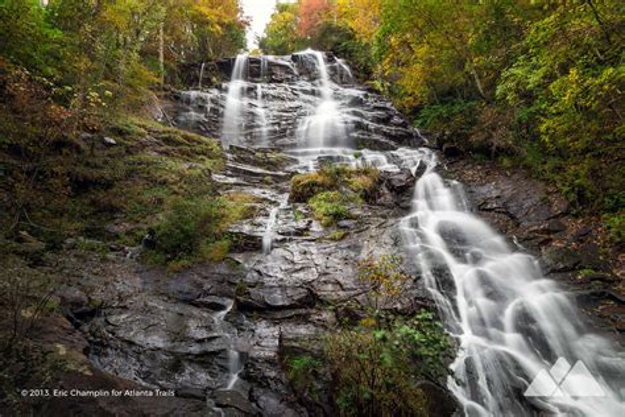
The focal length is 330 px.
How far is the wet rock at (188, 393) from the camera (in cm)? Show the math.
Opposite edges: (175, 391), (206, 395)
Real size ≈ 39.1 cm
Size in the image = √((206 − 175)² + (395 − 391)²) = 31 px
Depth = focal length × real size / size in the image = 330 × 39.1 / 31 = 416.2 cm
